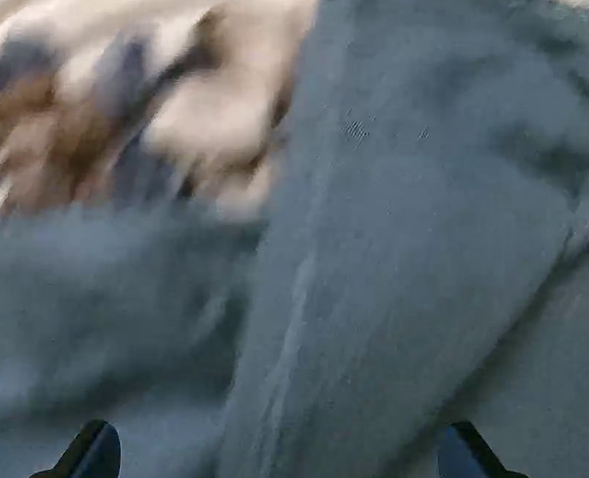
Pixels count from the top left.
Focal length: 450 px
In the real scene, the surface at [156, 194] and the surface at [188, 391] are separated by 5.8cm, point to point.
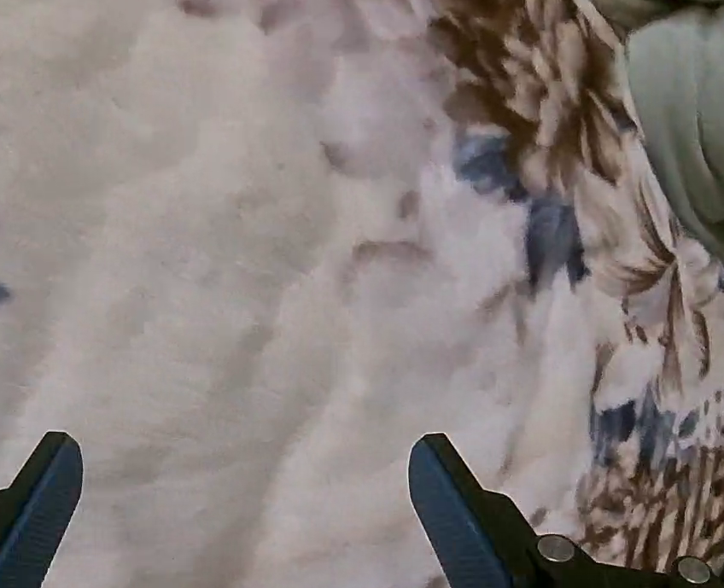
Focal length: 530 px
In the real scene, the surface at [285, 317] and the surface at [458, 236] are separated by 7.1cm, point to point.
